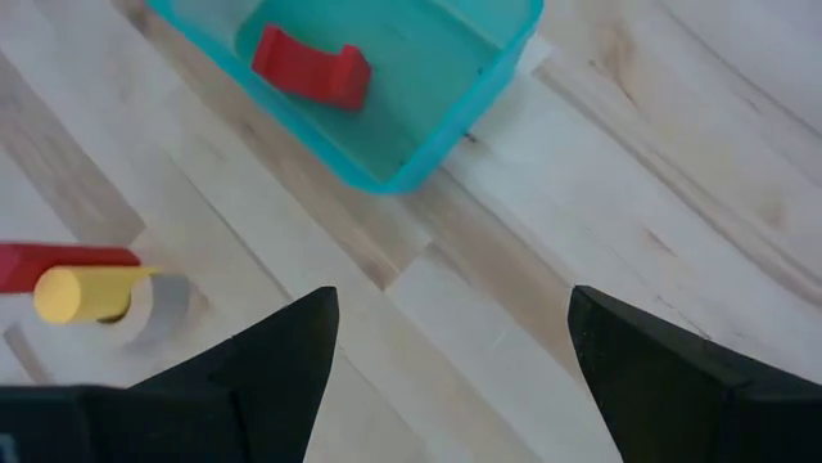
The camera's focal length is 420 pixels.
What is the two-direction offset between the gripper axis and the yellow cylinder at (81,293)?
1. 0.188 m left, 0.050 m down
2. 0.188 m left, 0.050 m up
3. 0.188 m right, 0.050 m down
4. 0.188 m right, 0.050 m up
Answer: 1
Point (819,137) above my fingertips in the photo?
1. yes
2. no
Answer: 1
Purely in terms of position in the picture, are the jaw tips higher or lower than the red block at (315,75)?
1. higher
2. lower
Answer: 2
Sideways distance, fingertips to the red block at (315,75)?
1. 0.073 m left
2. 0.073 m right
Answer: 1
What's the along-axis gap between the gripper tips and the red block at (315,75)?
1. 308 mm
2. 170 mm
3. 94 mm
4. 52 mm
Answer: 2
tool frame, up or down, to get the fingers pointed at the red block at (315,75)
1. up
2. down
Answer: 1
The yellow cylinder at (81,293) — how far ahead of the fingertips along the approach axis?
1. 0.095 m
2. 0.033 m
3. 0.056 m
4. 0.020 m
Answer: 1
